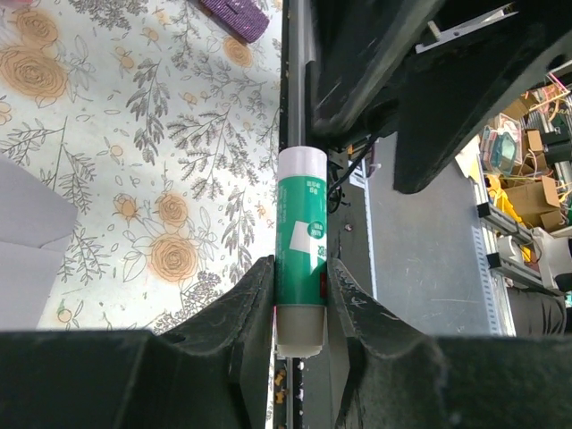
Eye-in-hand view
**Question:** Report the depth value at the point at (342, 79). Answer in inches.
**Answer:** 4.9 in

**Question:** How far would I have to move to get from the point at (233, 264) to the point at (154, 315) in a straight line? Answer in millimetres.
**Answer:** 86 mm

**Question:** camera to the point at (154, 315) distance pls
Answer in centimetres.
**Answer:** 29.7 cm

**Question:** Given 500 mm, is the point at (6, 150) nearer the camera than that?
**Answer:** Yep

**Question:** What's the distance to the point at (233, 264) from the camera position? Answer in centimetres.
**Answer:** 35.8 cm

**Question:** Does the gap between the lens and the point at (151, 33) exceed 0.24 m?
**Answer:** Yep

